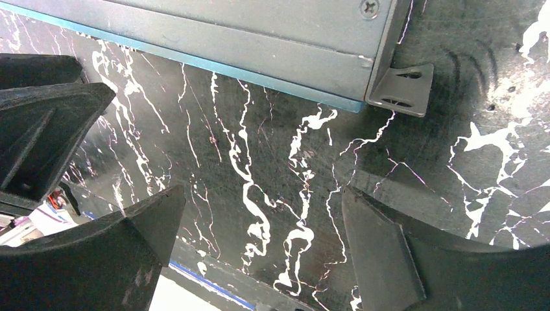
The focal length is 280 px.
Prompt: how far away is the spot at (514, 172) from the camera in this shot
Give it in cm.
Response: 12.7 cm or so.

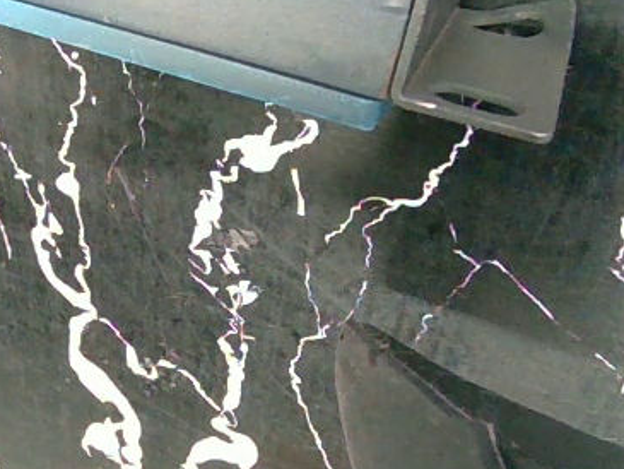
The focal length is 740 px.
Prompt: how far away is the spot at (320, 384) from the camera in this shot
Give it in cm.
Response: 19.3 cm or so.

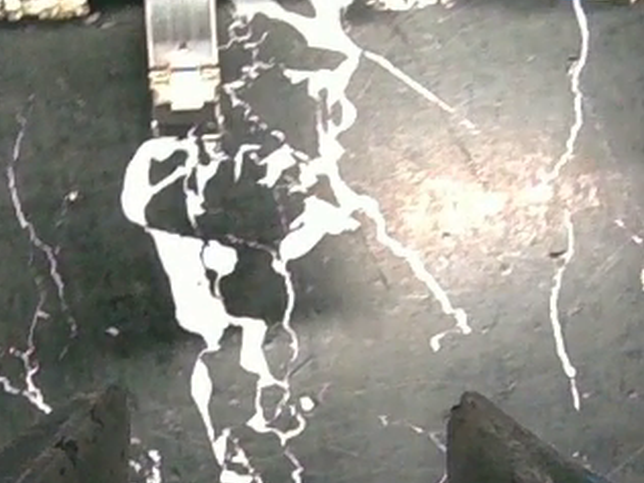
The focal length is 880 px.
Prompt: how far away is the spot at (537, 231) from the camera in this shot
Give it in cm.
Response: 21.6 cm or so.

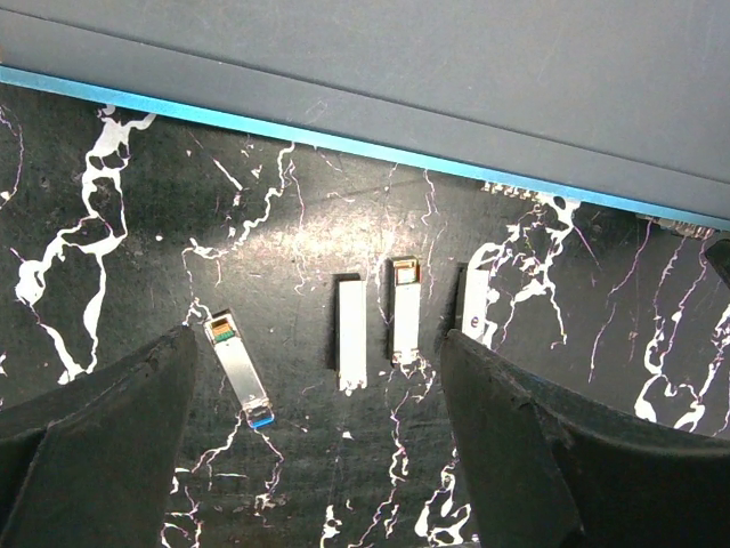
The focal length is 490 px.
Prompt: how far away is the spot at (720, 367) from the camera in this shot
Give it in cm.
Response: 35.5 cm or so.

